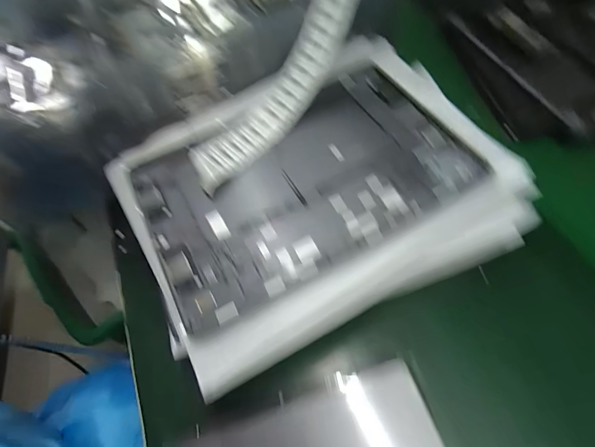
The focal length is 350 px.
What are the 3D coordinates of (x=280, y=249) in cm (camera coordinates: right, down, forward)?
(-1.2, 1.9, 25.9)

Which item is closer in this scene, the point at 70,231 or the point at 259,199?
the point at 259,199

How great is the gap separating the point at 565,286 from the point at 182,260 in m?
0.43

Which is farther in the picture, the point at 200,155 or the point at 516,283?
the point at 516,283

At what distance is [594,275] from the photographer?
402 millimetres

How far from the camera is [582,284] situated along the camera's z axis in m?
0.41

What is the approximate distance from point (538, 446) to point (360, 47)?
494 mm

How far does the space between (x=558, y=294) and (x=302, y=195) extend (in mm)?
351

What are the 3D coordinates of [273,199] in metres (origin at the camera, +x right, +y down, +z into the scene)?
(-0.019, -0.019, 0.281)

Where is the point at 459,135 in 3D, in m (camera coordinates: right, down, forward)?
(0.135, -0.074, 0.296)

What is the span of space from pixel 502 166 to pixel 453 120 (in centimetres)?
6.4

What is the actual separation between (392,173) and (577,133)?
0.702 ft

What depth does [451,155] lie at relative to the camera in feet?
0.94

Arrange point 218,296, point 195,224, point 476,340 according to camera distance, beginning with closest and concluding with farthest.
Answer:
1. point 218,296
2. point 195,224
3. point 476,340

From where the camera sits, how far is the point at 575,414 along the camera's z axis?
41.0cm

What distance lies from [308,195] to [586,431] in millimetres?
428

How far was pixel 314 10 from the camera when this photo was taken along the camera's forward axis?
12.24 inches

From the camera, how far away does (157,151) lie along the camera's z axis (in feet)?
1.02

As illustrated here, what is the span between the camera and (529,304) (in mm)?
432

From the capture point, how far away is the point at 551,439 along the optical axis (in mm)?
415

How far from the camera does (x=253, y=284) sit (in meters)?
0.25

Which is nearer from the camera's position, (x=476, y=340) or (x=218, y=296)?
(x=218, y=296)

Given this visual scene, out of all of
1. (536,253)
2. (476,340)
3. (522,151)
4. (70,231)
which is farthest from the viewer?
(70,231)
